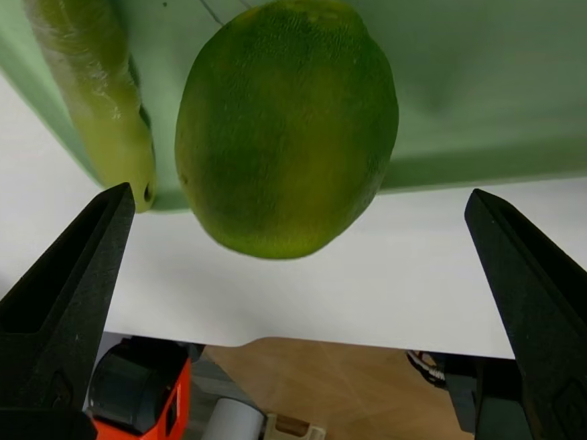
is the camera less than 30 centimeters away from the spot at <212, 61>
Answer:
yes
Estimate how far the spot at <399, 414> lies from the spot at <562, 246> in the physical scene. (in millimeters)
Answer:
About 1944 millimeters.
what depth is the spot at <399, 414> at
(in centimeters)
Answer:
It's about 189.8 centimeters away.
